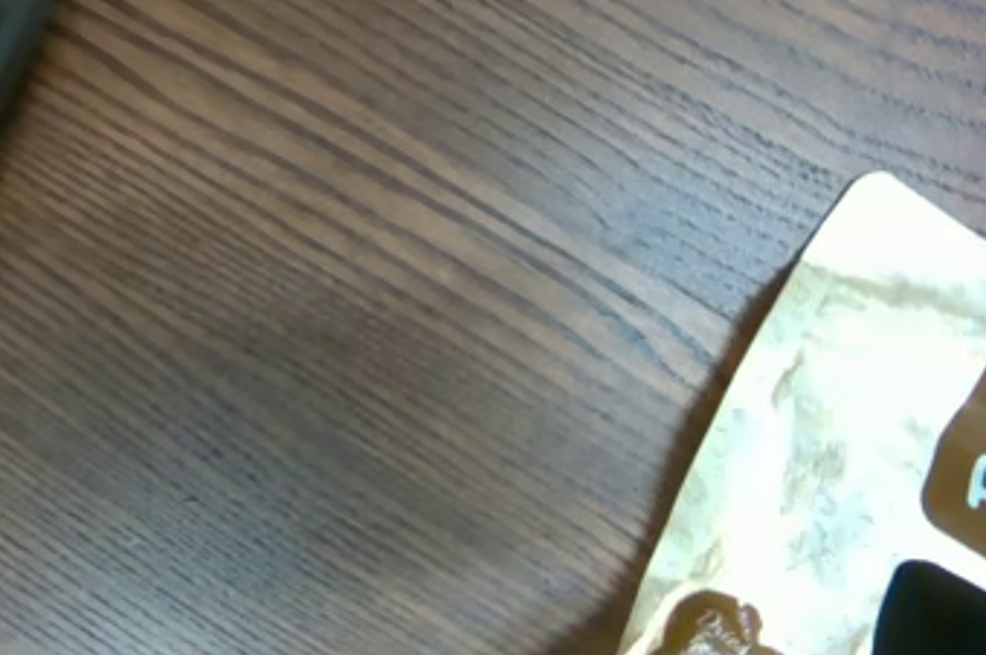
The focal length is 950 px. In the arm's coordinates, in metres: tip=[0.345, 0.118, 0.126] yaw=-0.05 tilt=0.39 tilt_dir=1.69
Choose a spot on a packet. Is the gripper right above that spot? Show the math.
Packet: at (955, 427)
Going straight down, the gripper lands at: (395, 387)
Error right in the image ≈ 0.121 m
Error up in the image ≈ -0.002 m
Image right, in the arm's axes = (cos(yaw), sin(yaw)) = (cos(-0.05), sin(-0.05)) = (0.999, -0.050)
Image up, in the arm's axes = (-sin(yaw), cos(yaw)) = (0.050, 0.999)
Move = error right × image right + error up × image up = 0.121 × (0.999, -0.050) + (-0.002) × (0.050, 0.999) = (0.121, -0.008) m
Goal = tip + move = (0.345, 0.118) + (0.121, -0.008) = (0.466, 0.110) m
Distance to move = √(0.121² + (-0.008)²) = 0.121 m
Lined up (within 0.02 m)? 0.121 ≥ 0.02, so no
